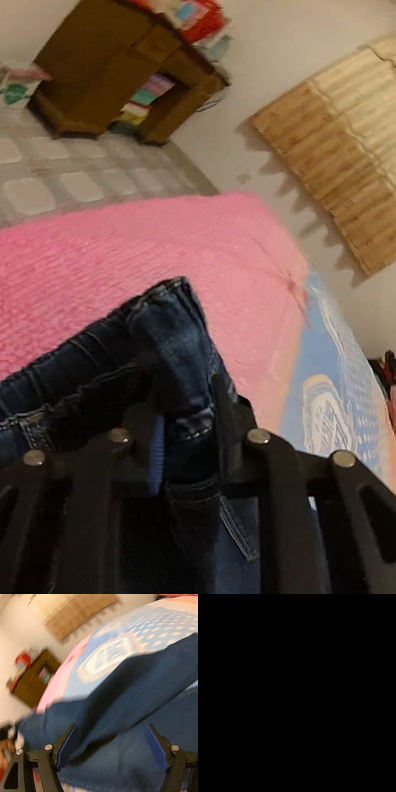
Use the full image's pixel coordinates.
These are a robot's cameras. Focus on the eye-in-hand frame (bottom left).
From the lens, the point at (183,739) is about 12.6 centimeters away.
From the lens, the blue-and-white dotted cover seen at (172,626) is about 34.7 centimeters away.
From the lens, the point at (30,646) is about 219.0 centimeters away.
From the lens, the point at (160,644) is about 31.8 centimeters away.
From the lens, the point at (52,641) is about 215.5 centimeters away.
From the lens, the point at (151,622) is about 49.4 centimeters away.
